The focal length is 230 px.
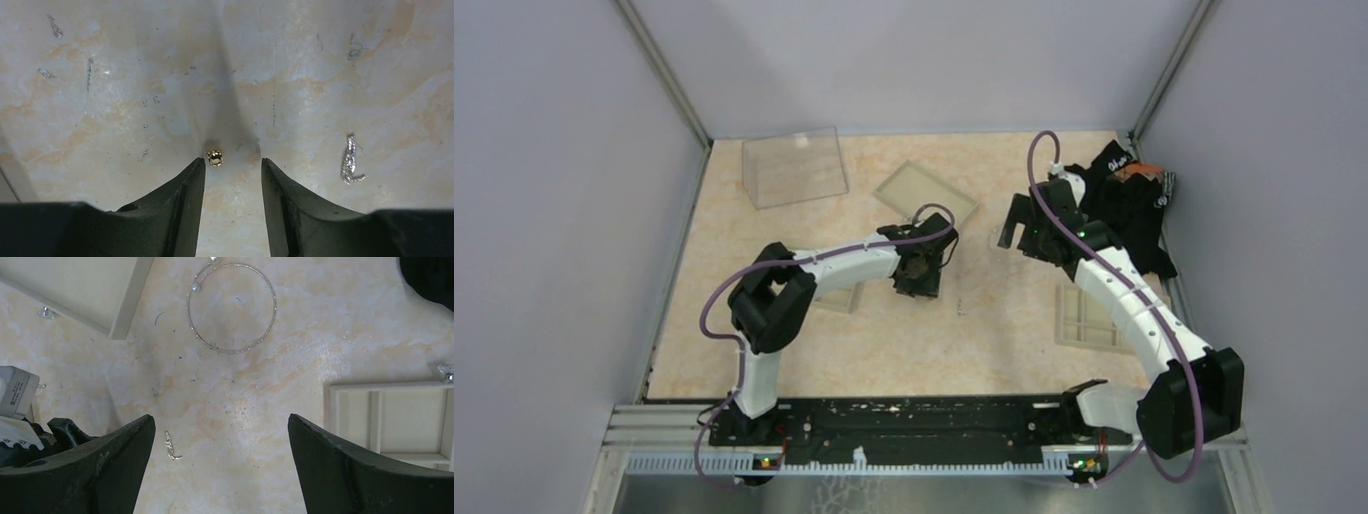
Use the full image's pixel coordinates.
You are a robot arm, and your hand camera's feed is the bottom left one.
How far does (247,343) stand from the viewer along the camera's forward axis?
28.5 centimetres

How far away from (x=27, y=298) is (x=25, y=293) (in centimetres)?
2.2

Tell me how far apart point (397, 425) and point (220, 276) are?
27.2 centimetres

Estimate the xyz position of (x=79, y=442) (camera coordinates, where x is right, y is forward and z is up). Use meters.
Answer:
(-0.153, 0.239, -0.058)

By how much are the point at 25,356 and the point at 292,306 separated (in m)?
0.396

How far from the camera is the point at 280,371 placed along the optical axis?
283 millimetres

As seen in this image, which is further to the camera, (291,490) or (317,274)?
(291,490)

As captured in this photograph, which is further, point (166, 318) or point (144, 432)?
point (166, 318)

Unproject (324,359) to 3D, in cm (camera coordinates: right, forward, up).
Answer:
(11.4, 27.1, 3.2)

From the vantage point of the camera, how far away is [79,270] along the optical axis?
0.310 metres

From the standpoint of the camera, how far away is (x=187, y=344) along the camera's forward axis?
0.983 ft

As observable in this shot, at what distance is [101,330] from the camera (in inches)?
11.86

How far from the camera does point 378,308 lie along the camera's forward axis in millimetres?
252

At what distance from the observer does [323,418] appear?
0.282 metres

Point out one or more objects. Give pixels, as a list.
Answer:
- silver hoop (235,352)

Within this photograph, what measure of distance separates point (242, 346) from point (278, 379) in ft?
0.199

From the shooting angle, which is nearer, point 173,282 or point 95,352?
point 173,282

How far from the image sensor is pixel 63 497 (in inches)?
2.55
